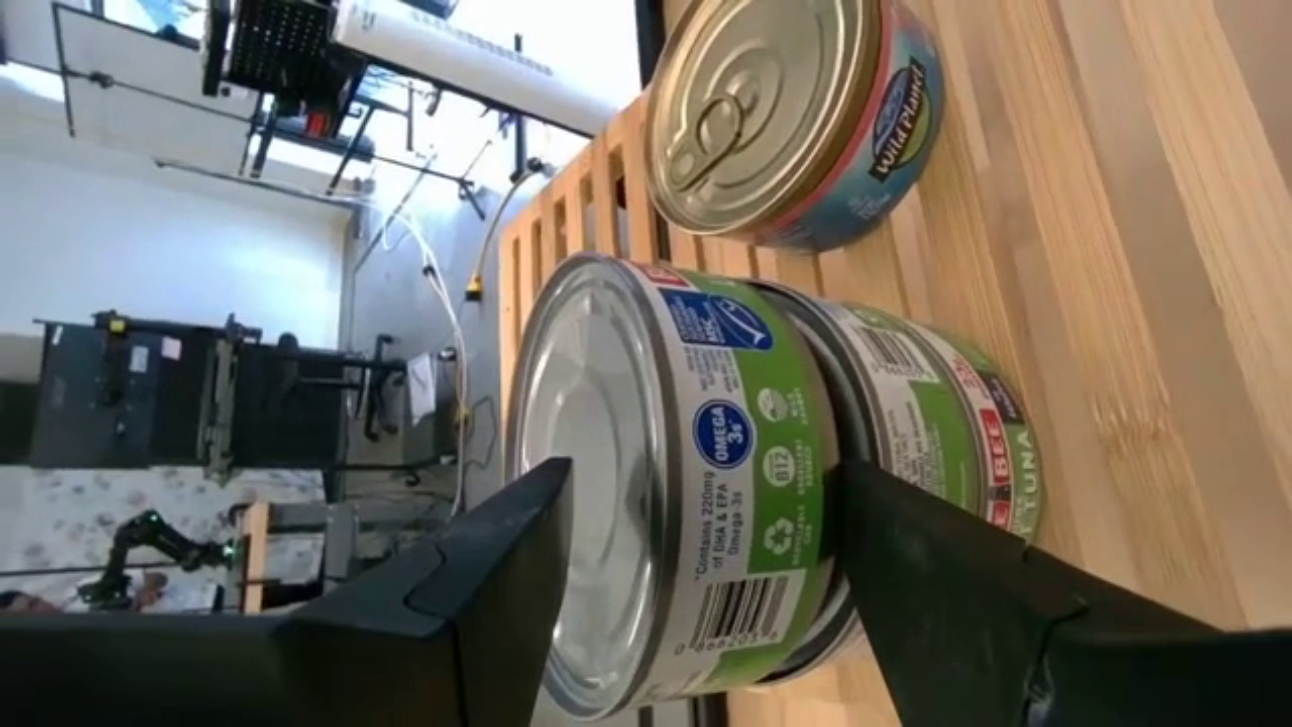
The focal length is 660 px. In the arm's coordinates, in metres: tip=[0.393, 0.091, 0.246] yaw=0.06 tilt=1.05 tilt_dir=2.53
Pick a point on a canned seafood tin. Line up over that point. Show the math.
Canned seafood tin: at (796, 89)
Going straight down, the gripper lands at: (711, 483)
Gap right in the image ≈ -0.016 m, ignoring height (the point only appears right of the landing spot because of the viewpoint)
Gap up in the image ≈ 0.104 m
Image right, in the arm's axes = (cos(yaw), sin(yaw)) = (cos(0.06), sin(0.06)) = (0.998, 0.060)
Image up, in the arm's axes = (-sin(yaw), cos(yaw)) = (-0.060, 0.998)
Move = gap right * image right + gap up * image up = -0.016 * (0.998, 0.060) + 0.104 * (-0.060, 0.998) = (-0.022, 0.103) m
Goal = tip + move = (0.393, 0.091) + (-0.022, 0.103) = (0.371, 0.194) m
Distance to move = sqrt((-0.022)^2 + 0.103^2) = 0.105 m
Lined up to begin with (within 0.02 m)? 0.105 >= 0.02, so no
